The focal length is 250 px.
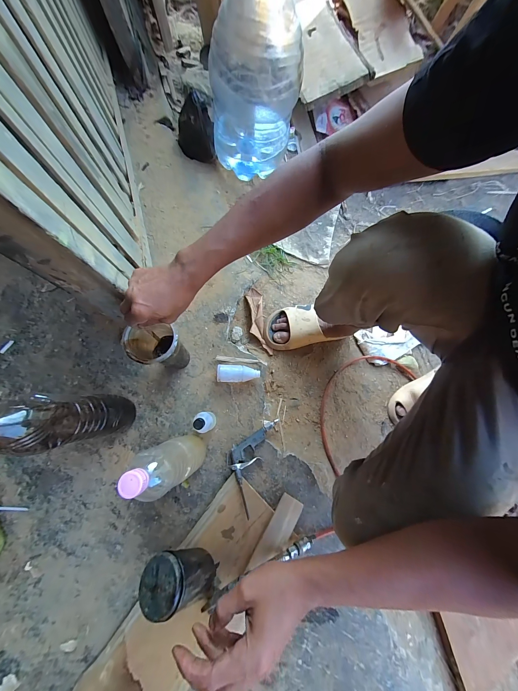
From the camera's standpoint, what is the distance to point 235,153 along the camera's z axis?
2.620 ft

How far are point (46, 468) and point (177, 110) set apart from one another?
3.838ft

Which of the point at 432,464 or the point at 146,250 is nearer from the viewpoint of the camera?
the point at 432,464

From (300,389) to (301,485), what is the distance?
0.735ft

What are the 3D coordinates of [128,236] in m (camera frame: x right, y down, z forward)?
(-0.268, -0.223, 0.511)

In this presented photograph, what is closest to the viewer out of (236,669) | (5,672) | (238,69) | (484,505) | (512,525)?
(236,669)

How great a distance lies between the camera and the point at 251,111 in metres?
0.722

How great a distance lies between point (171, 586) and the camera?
0.380 meters

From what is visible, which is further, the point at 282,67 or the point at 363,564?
the point at 282,67

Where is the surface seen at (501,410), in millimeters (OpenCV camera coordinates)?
(352, 94, 361)

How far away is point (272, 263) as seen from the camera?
2.452 ft

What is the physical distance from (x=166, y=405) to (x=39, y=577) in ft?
1.322

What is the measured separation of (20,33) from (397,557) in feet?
2.693

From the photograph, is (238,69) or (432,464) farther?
(238,69)

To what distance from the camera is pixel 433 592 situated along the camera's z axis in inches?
10.89

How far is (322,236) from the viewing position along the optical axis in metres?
0.822

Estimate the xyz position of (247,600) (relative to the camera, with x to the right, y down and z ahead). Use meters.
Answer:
(-0.013, 0.288, 0.281)

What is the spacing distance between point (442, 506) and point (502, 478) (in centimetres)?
9.4

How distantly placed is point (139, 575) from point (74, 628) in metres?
0.140

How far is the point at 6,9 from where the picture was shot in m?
0.315

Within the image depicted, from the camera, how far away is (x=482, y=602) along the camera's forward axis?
26.3 centimetres

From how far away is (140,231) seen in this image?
57.6cm

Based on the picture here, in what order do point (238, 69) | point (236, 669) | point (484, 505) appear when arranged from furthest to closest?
point (238, 69) > point (484, 505) > point (236, 669)
